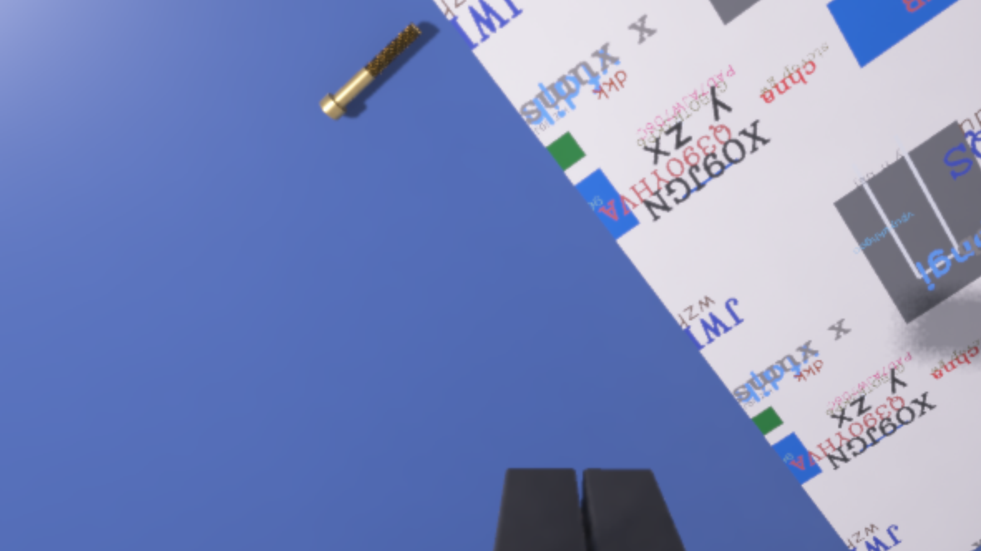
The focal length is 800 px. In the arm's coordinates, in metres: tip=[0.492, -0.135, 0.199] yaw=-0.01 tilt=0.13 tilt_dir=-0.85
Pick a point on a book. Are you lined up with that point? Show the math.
Book: at (804, 125)
Going straight down, the gripper lands at: (511, 222)
Gap right in the picture ~ 0.067 m
Gap up in the picture ~ 0.033 m
Picture right, in the arm's axes = (cos(yaw), sin(yaw)) = (cos(-0.01), sin(-0.01)) = (1.000, -0.010)
Picture up, in the arm's axes = (-sin(yaw), cos(yaw)) = (0.010, 1.000)
Move = gap right * picture right + gap up * picture up = 0.067 * (1.000, -0.010) + 0.033 * (0.010, 1.000) = (0.067, 0.032) m
Target = tip + move = (0.492, -0.135) + (0.067, 0.032) = (0.559, -0.103) m
Distance to move = sqrt(0.067**2 + 0.032**2) = 0.074 m
Lined up (within 0.02 m)? 0.074 >= 0.02, so no
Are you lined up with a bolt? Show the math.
Bolt: at (367, 73)
Going straight down, the gripper lands at: (511, 222)
Gap right in the picture ~ -0.035 m
Gap up in the picture ~ 0.041 m
Picture right, in the arm's axes = (cos(yaw), sin(yaw)) = (cos(-0.01), sin(-0.01)) = (1.000, -0.010)
Picture up, in the arm's axes = (-sin(yaw), cos(yaw)) = (0.010, 1.000)
Move = gap right * picture right + gap up * picture up = -0.035 * (1.000, -0.010) + 0.041 * (0.010, 1.000) = (-0.035, 0.041) m
Target = tip + move = (0.492, -0.135) + (-0.035, 0.041) = (0.457, -0.094) m
Distance to move = sqrt((-0.035)**2 + 0.041**2) = 0.054 m
Lined up (within 0.02 m)? 0.054 >= 0.02, so no
